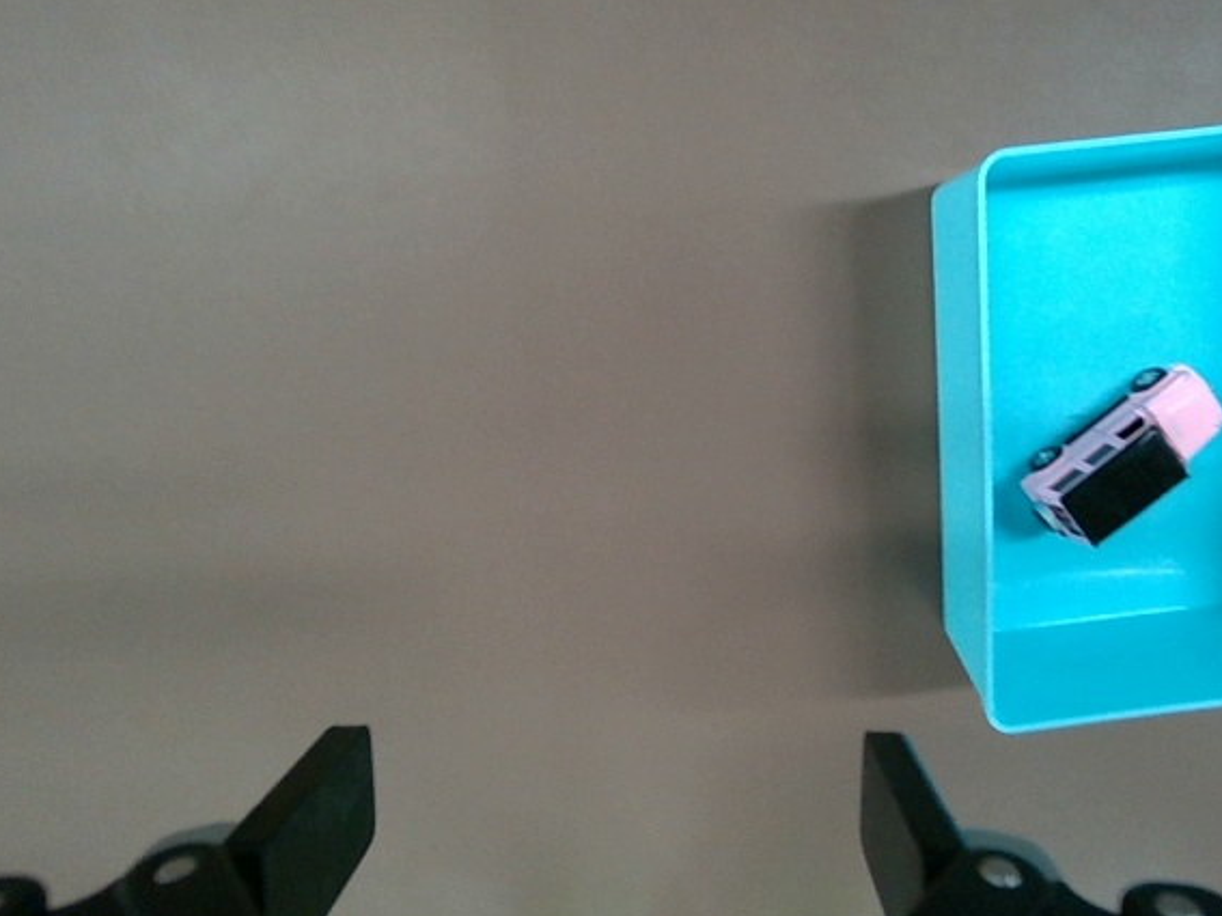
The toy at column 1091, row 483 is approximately 0.059 m in width.
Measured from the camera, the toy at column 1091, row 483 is 0.497 m away.
